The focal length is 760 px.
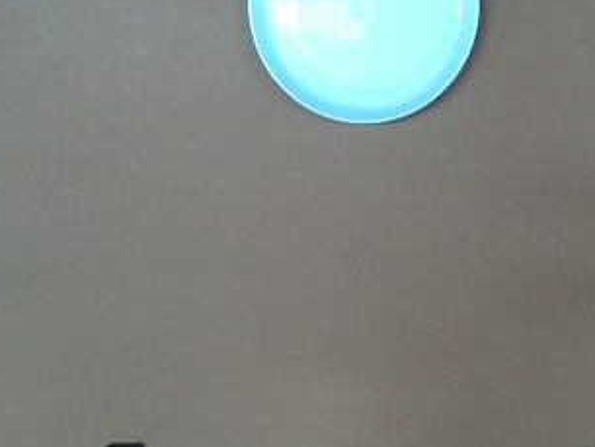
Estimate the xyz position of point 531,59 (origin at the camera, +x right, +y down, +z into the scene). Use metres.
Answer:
(0.192, -0.135, 0.597)

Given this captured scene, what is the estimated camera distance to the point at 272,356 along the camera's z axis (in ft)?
2.259

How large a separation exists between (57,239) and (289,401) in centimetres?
25.0

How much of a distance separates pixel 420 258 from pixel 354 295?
0.067 meters

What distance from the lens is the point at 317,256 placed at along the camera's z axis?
663 mm

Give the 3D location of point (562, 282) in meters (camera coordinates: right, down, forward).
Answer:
(0.228, 0.051, 0.627)

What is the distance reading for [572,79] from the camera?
59.4 centimetres

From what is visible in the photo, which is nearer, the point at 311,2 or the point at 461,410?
the point at 311,2

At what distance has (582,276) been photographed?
623 mm

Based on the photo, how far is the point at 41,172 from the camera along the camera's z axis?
0.695 metres

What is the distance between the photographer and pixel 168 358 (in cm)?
70.7

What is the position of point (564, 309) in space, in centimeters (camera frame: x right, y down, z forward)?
(23.1, 7.5, 63.1)

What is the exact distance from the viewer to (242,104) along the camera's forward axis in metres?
0.650

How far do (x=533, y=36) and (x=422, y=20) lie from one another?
0.092 meters

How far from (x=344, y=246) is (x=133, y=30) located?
25.3 cm

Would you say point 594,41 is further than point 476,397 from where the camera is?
No

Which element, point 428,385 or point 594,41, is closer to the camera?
point 594,41

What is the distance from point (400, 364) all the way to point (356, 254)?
10.6cm

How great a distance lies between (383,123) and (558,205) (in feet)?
0.538

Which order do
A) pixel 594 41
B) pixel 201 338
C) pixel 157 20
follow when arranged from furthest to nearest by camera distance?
1. pixel 201 338
2. pixel 157 20
3. pixel 594 41

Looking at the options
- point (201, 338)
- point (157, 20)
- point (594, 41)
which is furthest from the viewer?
point (201, 338)

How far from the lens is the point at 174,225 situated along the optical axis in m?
0.682

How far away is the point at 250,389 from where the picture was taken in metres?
0.699
